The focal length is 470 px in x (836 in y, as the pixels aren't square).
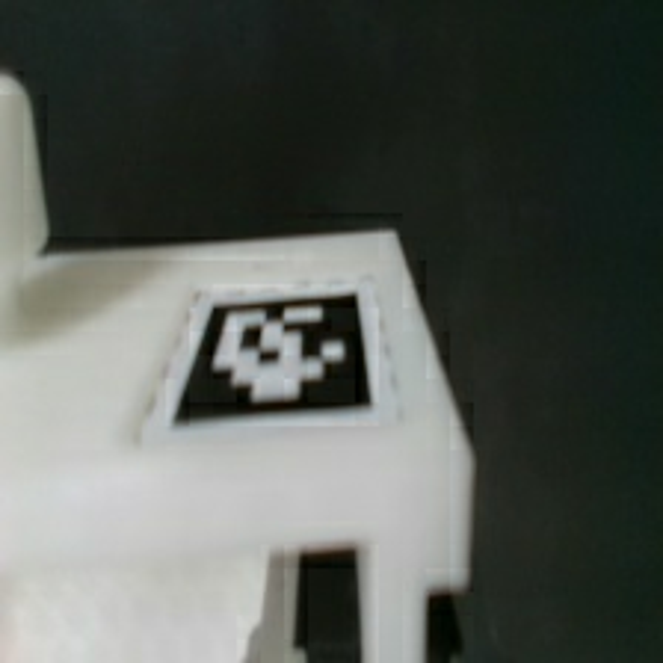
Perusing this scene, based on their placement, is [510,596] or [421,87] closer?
[421,87]

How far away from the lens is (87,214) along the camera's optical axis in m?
0.126

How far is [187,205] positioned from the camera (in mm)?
127

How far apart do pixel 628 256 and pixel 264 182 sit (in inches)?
4.08

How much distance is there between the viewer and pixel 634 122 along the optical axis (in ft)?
0.414

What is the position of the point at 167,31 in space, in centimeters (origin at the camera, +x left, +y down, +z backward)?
(4.2, -4.2, -11.8)

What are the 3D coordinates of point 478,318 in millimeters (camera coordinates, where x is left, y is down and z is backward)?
(-41, -1, -136)

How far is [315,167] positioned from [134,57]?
0.048m

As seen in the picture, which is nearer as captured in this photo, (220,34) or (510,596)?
(220,34)

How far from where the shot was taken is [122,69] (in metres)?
0.119

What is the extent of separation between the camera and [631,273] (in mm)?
135

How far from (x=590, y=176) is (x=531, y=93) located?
2.2 cm

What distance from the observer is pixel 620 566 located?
0.156 meters

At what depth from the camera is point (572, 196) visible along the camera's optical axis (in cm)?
13.0

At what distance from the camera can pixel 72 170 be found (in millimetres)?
124

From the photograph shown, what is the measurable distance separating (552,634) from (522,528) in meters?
0.028

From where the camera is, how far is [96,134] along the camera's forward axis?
12.2 centimetres

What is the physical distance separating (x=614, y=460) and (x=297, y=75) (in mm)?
117

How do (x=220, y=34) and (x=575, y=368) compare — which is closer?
(x=220, y=34)

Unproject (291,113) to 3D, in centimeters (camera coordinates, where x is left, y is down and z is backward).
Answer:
(1.2, -3.1, -12.3)

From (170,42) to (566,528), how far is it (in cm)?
14.4
